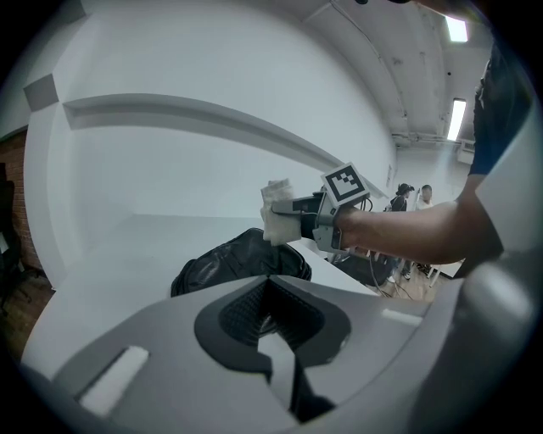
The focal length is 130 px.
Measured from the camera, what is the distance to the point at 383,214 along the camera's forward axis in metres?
0.185

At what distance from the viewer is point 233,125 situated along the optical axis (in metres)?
0.792

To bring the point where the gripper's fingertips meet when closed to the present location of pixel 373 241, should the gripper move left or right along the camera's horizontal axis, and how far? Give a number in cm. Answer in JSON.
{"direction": "right", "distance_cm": 17.3}

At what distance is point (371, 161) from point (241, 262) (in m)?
2.465

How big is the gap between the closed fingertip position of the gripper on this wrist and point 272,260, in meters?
0.213

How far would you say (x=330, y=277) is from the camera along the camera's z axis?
1.504 ft

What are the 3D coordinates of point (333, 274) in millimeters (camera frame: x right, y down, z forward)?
(266, 251, 482)

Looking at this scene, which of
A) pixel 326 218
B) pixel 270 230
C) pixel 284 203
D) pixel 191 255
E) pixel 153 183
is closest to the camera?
pixel 326 218

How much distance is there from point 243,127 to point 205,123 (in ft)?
0.902

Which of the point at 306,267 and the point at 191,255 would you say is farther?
the point at 191,255

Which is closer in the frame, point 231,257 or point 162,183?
point 231,257

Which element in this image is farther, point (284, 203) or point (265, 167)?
point (265, 167)

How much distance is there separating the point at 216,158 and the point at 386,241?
967mm

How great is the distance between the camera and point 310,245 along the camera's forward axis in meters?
1.606

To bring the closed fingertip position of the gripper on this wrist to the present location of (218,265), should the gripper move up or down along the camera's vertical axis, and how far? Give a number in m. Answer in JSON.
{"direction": "down", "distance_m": 0.086}

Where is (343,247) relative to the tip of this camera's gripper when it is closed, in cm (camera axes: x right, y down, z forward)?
(13.4, 1.0, 11.5)

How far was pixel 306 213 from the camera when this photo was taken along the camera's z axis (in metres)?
0.251

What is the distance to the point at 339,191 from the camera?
200 mm

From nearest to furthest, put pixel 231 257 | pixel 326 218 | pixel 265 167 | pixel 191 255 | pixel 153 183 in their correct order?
pixel 326 218, pixel 231 257, pixel 191 255, pixel 153 183, pixel 265 167

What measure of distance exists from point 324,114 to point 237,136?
0.864 m

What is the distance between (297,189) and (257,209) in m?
0.465

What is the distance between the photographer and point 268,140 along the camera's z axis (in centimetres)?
95.6

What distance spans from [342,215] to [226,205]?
2.908 ft

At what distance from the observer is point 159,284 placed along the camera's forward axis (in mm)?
263

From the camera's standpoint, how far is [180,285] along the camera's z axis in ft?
0.809

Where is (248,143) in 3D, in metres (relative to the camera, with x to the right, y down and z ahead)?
(-0.165, -0.542, 0.890)

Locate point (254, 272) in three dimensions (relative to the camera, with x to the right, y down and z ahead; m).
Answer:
(-0.037, 0.142, 0.299)
